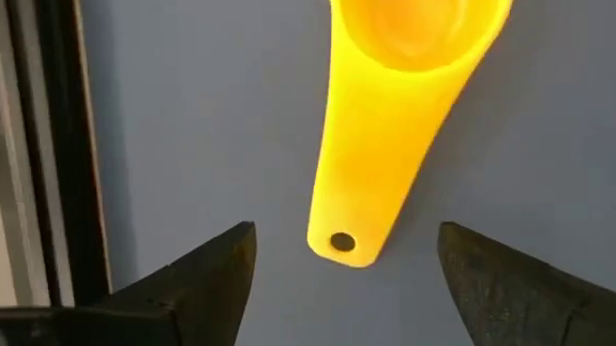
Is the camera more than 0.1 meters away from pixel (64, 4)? yes
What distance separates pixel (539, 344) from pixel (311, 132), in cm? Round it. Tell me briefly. Between pixel (539, 344) and pixel (311, 132), the distance is 10 centimeters.
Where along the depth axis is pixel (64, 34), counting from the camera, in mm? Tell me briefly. Looking through the camera, pixel (64, 34) is about 152 millimeters away.
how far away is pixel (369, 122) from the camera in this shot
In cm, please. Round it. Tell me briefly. The distance between the lens and pixel (369, 122) is 12 centimeters.
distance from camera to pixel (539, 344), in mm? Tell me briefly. Pixel (539, 344) appears at a camera distance of 63 millimeters.
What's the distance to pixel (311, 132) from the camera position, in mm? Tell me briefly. The camera sees pixel (311, 132) at a depth of 143 millimeters.
